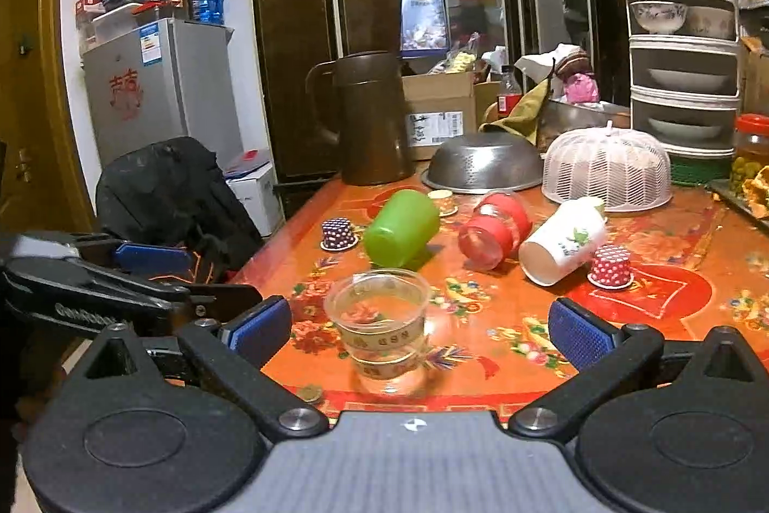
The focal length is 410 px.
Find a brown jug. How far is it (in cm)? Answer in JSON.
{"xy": [370, 139], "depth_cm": 76.5}
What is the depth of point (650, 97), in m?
0.623
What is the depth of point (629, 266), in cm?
36.8
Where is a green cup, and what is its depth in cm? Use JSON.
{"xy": [403, 227], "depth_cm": 44.2}
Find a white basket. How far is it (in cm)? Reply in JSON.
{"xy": [617, 166], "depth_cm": 52.8}
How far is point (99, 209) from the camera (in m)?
0.949
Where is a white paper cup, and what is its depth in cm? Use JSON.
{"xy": [569, 236], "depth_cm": 37.4}
